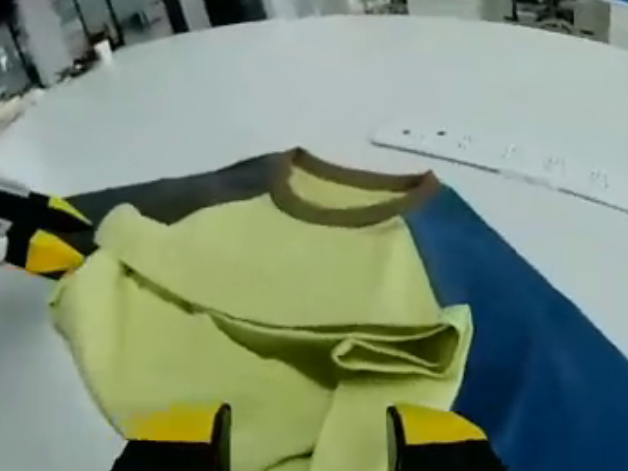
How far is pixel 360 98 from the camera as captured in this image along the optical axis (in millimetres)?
439

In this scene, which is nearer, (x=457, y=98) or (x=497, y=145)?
(x=497, y=145)

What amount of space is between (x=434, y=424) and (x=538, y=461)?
0.097m

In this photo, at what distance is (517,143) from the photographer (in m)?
0.315

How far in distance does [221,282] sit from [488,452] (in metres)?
0.190

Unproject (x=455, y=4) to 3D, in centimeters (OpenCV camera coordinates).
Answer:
(78.6, -127.4, 172.7)

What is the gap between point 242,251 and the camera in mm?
260

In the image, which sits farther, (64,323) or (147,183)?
(147,183)

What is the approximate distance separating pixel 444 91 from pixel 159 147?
14.11 inches

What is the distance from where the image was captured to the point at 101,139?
0.529 m

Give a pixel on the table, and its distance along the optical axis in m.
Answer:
[621,103], 0.351 m

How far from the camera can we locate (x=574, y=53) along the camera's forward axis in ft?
1.629

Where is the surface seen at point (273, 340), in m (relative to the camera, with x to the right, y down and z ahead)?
(-0.021, 0.053, 0.190)

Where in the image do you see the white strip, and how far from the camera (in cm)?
(526, 175), 27.9 cm

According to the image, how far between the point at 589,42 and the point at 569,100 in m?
0.378

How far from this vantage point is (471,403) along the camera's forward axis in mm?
158

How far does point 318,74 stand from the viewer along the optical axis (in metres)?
0.529

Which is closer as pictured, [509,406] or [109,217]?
[509,406]

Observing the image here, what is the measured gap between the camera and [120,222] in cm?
28.7
